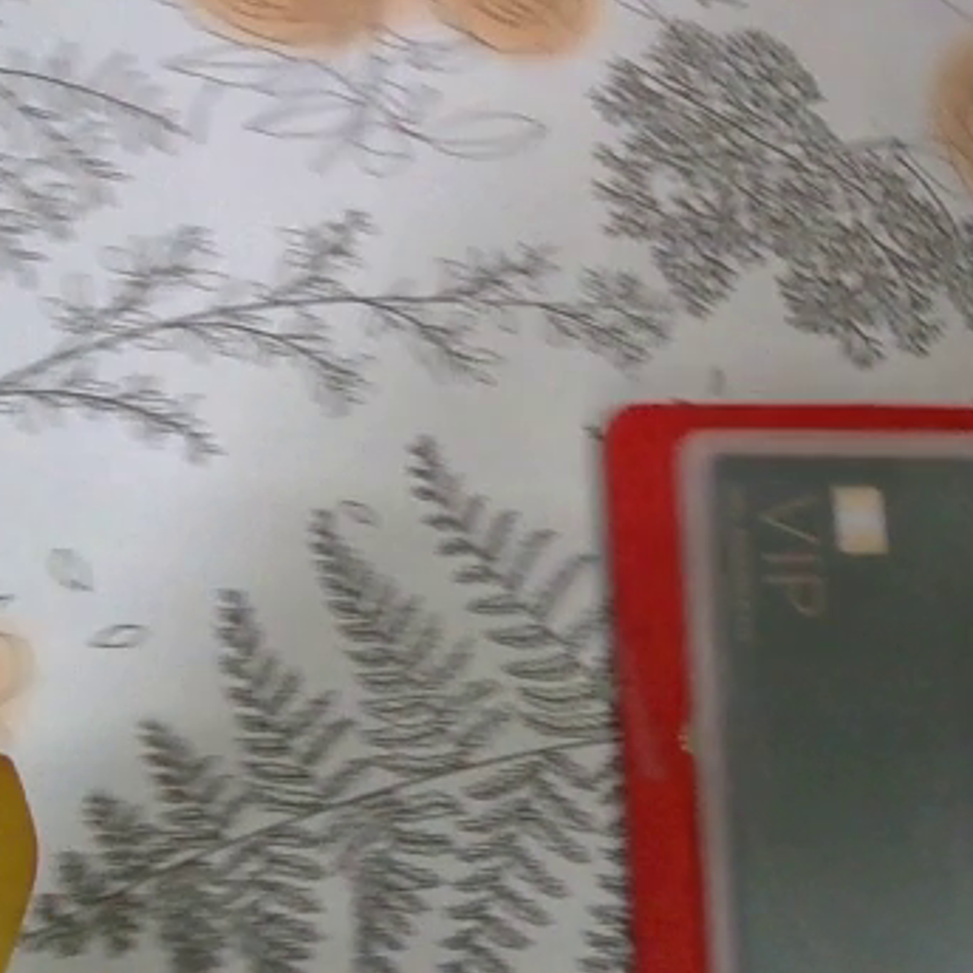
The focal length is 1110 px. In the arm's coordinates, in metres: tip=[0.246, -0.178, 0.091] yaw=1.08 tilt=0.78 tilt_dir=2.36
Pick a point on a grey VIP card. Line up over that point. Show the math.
Grey VIP card: at (872, 765)
Where the gripper would land: (438, 765)
Gap right in the picture ~ 0.068 m
Gap up in the picture ~ -0.002 m
Picture right, in the arm's axes = (cos(yaw), sin(yaw)) = (cos(1.08), sin(1.08)) = (0.471, 0.882)
Picture up, in the arm's axes = (-sin(yaw), cos(yaw)) = (-0.882, 0.471)
Move = gap right * picture right + gap up * picture up = 0.068 * (0.471, 0.882) + (-0.002) * (-0.882, 0.471) = (0.034, 0.059) m
Goal = tip + move = (0.246, -0.178) + (0.034, 0.059) = (0.280, -0.119) m
Length of the move = sqrt(0.034**2 + 0.059**2) = 0.068 m
Already lined up (within 0.02 m)? 0.068 >= 0.02, so no
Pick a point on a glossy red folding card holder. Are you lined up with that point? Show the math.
Glossy red folding card holder: at (637, 790)
Where the gripper would land: (438, 765)
Gap right in the picture ~ 0.031 m
Gap up in the picture ~ -0.005 m
Picture right, in the arm's axes = (cos(yaw), sin(yaw)) = (cos(1.08), sin(1.08)) = (0.471, 0.882)
Picture up, in the arm's axes = (-sin(yaw), cos(yaw)) = (-0.882, 0.471)
Move = gap right * picture right + gap up * picture up = 0.031 * (0.471, 0.882) + (-0.005) * (-0.882, 0.471) = (0.019, 0.025) m
Goal = tip + move = (0.246, -0.178) + (0.019, 0.025) = (0.265, -0.153) m
Length of the move = sqrt(0.019**2 + 0.025**2) = 0.031 m
Lined up (within 0.02 m)? 0.031 >= 0.02, so no
